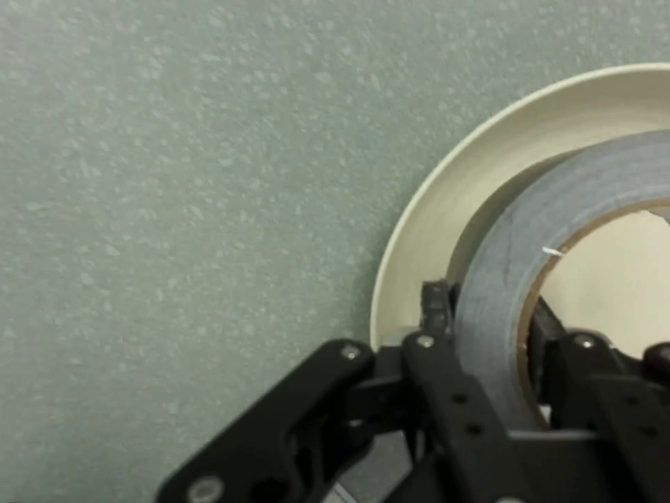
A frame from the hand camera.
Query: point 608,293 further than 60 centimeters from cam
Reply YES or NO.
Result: NO
